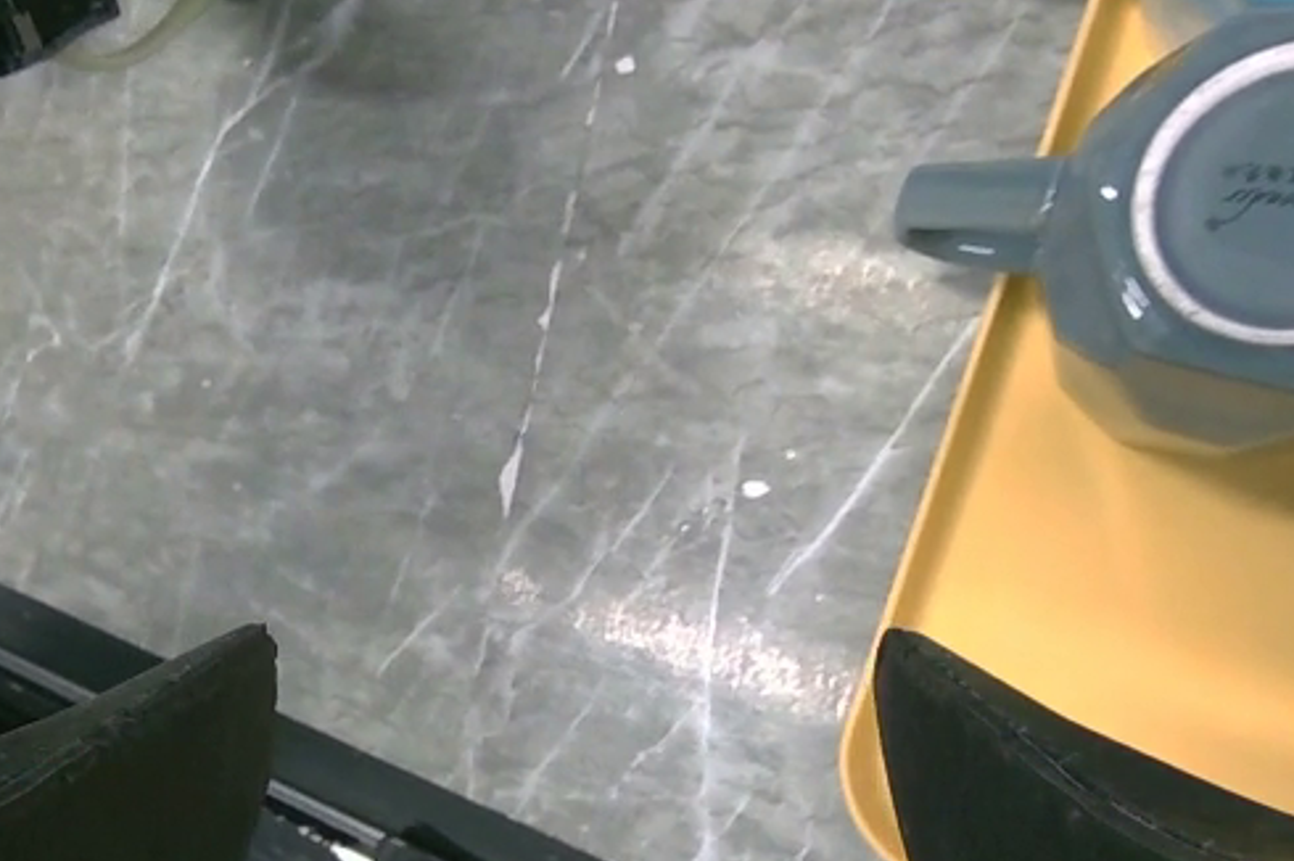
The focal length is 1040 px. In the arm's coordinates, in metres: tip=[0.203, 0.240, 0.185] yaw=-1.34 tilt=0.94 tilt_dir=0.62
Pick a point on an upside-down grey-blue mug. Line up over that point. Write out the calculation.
Upside-down grey-blue mug: pixel (1253, 188)
Going straight down, the gripper lands at: (872, 571)
Error right in the image ≈ 0.088 m
Error up in the image ≈ 0.072 m
Image right, in the arm's axes = (cos(yaw), sin(yaw)) = (cos(-1.34), sin(-1.34)) = (0.229, -0.973)
Image up, in the arm's axes = (-sin(yaw), cos(yaw)) = (0.973, 0.229)
Move = error right × image right + error up × image up = 0.088 × (0.229, -0.973) + 0.072 × (0.973, 0.229) = (0.090, -0.069) m
New position = tip + move = (0.203, 0.240) + (0.090, -0.069) = (0.293, 0.171) m
Distance to move = √(0.090² + (-0.069)²) = 0.113 m
Lined up before moving (within 0.02 m)? 0.113 ≥ 0.02, so no
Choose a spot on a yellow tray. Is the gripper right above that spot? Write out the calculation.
Yellow tray: pixel (1068, 558)
Going straight down, the gripper lands at: (872, 571)
Error right in the image ≈ 0.054 m
Error up in the image ≈ 0.006 m
Image right, in the arm's axes = (cos(yaw), sin(yaw)) = (cos(-1.34), sin(-1.34)) = (0.229, -0.973)
Image up, in the arm's axes = (-sin(yaw), cos(yaw)) = (0.973, 0.229)
Move = error right × image right + error up × image up = 0.054 × (0.229, -0.973) + 0.006 × (0.973, 0.229) = (0.018, -0.051) m
New position = tip + move = (0.203, 0.240) + (0.018, -0.051) = (0.221, 0.189) m
Distance to move = √(0.018² + (-0.051)²) = 0.054 m
Lined up (within 0.02 m)? 0.054 ≥ 0.02, so no
